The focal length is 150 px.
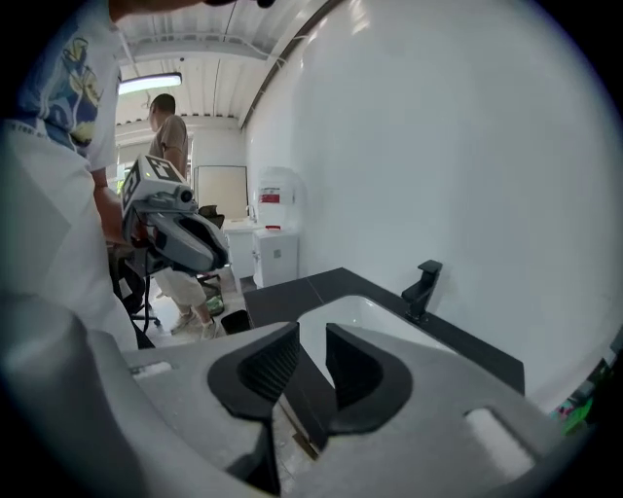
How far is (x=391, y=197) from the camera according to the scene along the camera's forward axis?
457 millimetres

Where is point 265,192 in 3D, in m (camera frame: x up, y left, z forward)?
(0.380, 0.309, 0.892)

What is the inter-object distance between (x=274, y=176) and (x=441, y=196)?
0.882m

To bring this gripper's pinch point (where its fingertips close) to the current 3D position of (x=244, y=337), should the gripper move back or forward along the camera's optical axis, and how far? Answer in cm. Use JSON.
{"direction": "back", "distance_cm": 3.1}

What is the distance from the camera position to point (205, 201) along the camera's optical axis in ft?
7.312

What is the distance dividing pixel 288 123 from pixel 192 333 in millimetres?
1958

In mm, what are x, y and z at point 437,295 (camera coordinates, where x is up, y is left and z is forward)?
(-138, -383, 363)

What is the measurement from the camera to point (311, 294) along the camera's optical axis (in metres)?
0.507

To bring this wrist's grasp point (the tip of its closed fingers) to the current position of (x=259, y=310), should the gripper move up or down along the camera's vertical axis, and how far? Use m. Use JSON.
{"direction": "down", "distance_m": 0.132}

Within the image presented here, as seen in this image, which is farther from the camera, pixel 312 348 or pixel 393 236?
pixel 393 236

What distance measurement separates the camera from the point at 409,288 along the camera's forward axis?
12.17 inches

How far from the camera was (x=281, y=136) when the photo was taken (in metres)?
1.074

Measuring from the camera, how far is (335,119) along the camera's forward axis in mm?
579

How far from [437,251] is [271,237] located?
2.792ft

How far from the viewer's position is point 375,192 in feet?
1.656

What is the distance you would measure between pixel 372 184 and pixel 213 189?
9.191 feet

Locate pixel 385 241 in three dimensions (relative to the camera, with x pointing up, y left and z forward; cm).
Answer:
(3.2, -26.6, 50.3)

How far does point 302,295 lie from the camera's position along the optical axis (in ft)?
1.643

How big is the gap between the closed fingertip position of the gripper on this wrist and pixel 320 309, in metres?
0.361

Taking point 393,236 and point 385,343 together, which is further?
point 393,236

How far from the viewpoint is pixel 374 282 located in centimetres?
56.8

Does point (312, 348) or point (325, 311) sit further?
point (325, 311)

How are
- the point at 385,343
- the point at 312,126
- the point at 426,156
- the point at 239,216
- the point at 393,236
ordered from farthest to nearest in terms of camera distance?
1. the point at 239,216
2. the point at 312,126
3. the point at 393,236
4. the point at 426,156
5. the point at 385,343

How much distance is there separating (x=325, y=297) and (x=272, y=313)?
185 millimetres

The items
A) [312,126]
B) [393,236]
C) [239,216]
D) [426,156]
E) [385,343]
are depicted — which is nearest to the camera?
[385,343]

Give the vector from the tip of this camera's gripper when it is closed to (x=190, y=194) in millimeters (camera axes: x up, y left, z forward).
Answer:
(137, 175, 67)

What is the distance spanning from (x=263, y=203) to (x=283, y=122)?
0.802 m
